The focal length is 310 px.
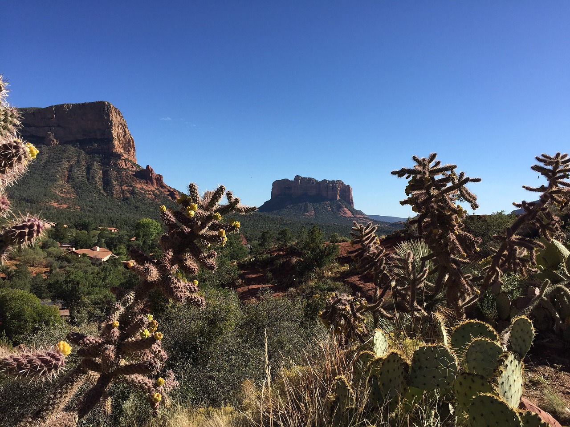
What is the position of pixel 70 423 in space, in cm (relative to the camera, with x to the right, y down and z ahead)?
(-207, 202, 301)

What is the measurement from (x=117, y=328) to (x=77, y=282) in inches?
1119

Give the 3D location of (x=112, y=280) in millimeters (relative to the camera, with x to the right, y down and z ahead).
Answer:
(-15845, 6170, 28812)

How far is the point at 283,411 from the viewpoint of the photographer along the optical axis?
2.78 m

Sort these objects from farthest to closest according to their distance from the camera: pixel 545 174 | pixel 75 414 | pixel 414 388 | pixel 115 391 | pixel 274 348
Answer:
pixel 274 348 > pixel 115 391 > pixel 545 174 > pixel 75 414 > pixel 414 388

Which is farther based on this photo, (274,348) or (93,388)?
(274,348)

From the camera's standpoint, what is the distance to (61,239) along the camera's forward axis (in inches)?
1965

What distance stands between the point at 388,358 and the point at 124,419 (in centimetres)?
447

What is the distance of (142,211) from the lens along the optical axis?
74688 millimetres

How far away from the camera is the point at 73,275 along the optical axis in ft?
90.8

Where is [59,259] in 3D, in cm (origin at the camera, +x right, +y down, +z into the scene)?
(-2921, 597, 4053)

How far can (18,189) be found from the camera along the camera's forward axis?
5966cm

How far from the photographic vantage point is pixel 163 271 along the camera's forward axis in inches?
127

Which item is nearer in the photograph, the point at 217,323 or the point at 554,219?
the point at 554,219

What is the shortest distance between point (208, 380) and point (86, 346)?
3898 mm

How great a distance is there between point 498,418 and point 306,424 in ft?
4.74

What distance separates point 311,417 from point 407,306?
2.01 meters

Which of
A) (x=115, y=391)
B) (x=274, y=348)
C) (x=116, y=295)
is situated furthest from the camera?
(x=274, y=348)

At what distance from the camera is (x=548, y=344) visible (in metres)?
4.25

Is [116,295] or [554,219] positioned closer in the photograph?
[116,295]

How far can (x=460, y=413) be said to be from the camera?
2.41 meters

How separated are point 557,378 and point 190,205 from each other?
4.47m

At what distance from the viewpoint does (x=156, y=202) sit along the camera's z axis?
79500 mm
